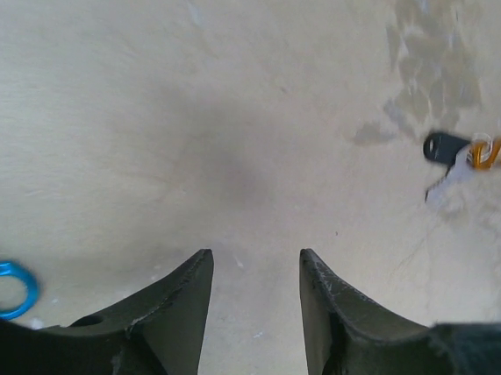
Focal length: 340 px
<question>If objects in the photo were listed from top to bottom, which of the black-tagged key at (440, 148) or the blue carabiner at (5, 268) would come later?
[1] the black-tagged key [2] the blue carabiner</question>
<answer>[2] the blue carabiner</answer>
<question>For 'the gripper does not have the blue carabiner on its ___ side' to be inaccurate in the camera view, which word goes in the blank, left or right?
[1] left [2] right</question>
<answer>[1] left</answer>
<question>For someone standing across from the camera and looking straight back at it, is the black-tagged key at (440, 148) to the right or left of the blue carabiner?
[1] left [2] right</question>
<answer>[1] left</answer>
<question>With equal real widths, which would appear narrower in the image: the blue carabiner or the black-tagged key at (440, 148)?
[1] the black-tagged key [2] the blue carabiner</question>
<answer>[1] the black-tagged key</answer>
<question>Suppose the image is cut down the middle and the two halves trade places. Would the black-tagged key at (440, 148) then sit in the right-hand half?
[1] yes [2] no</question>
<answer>[2] no</answer>
